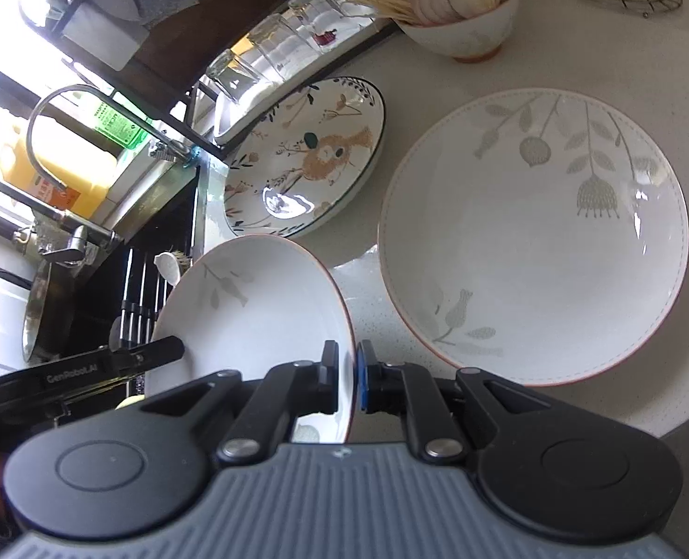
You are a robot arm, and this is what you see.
Operator: So how far away from us is the point at (419, 268) in this picture, in cm? Format: JSON
Robot: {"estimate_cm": 20.0}
Operator: Identify whichever of the point at (414, 281) and the point at (164, 51) lies farther from the camera. Format: JSON
Robot: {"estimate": "point at (164, 51)"}
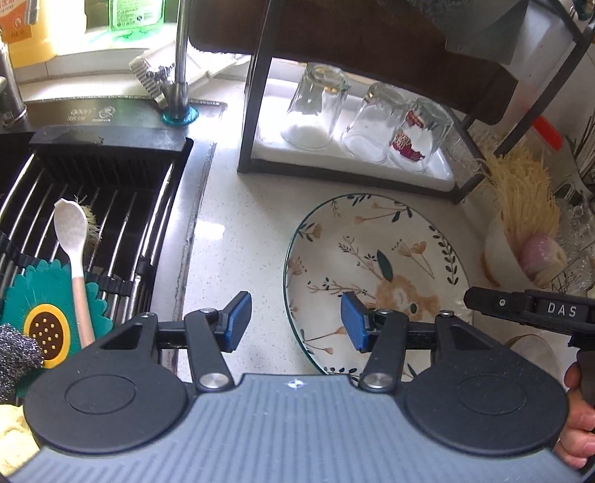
Operator: So how far away from us is the point at (206, 248) in this picture, in cm? Format: JSON
Robot: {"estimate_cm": 21.5}
Operator: Identify whichever of the point at (460, 38) and the point at (365, 50) lies farther from the camera. Format: JSON
Robot: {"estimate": "point at (365, 50)"}
